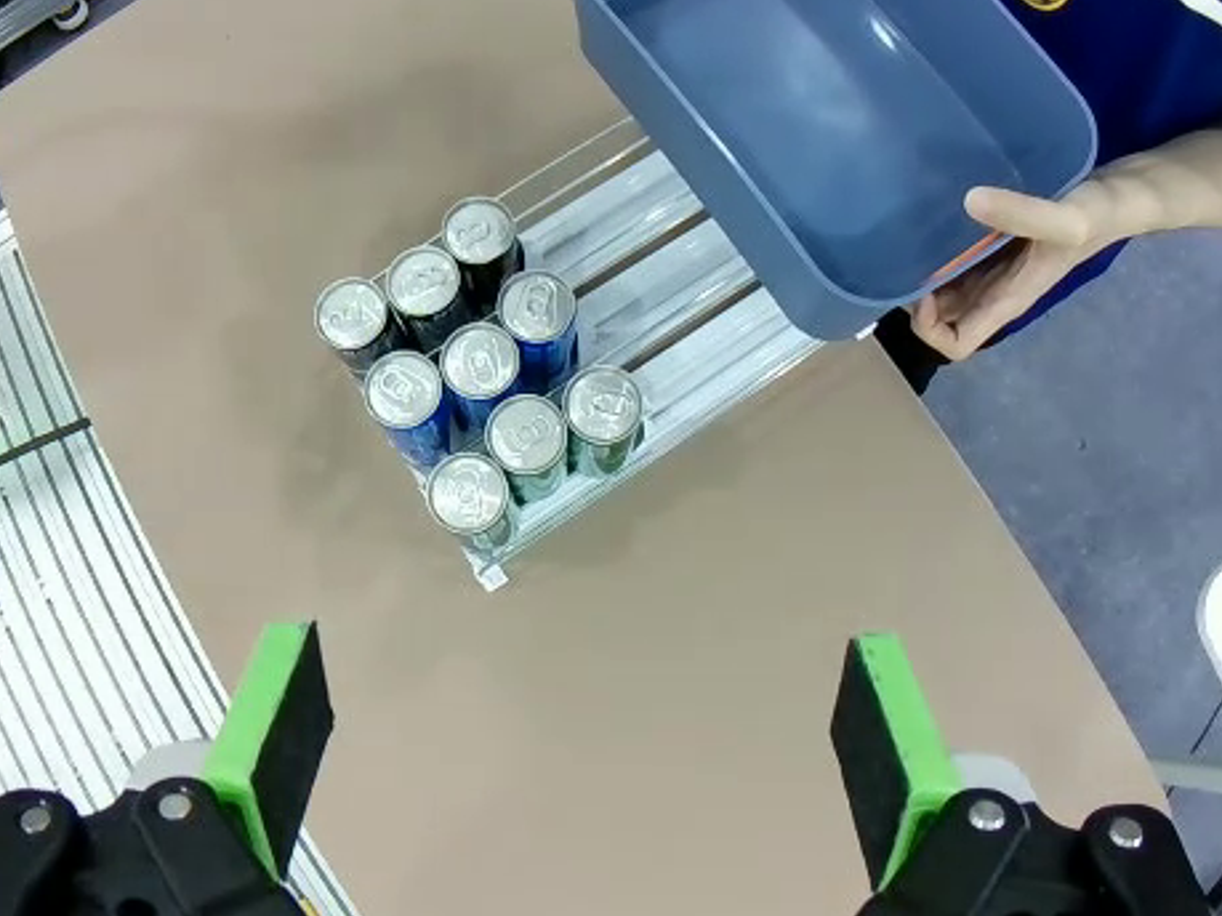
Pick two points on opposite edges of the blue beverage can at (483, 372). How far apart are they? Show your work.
Actual size ~ 5.6 cm
Edges: (468, 325), (495, 406)
Apparent size = sqrt((495 - 468)**2 + (406 - 325)**2) = 85 px
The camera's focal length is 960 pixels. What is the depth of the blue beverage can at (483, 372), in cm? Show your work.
Depth = focal length * actual size / apparent size = 960 * 5.6 / 85 = 63.2 cm
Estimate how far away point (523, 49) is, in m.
0.844
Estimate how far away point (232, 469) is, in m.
0.747
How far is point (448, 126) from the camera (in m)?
0.824
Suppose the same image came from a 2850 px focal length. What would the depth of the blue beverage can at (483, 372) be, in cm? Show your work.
Depth = focal length * actual size / apparent size = 2850 * 5.6 / 85 = 187.8 cm
